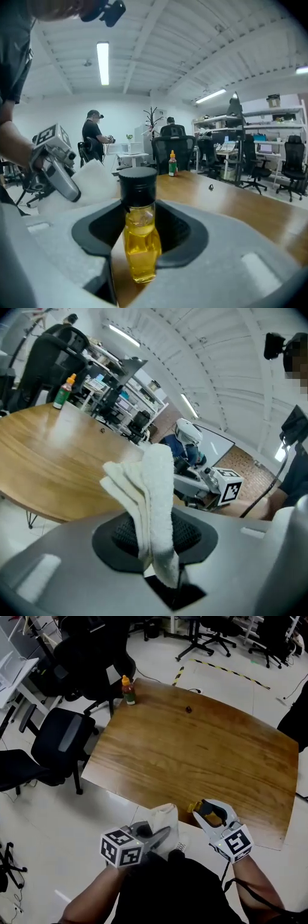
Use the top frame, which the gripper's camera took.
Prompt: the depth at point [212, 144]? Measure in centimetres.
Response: Around 204.3 cm.

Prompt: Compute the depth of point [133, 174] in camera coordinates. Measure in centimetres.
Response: The camera is 8.0 cm from point [133, 174].

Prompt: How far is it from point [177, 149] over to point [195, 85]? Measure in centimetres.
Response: That's roughly 292.7 cm.

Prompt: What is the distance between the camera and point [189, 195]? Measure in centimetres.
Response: Approximately 39.7 cm.

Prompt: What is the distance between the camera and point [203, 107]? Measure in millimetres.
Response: The camera is 3826 mm from point [203, 107].

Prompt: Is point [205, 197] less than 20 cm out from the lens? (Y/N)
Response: N

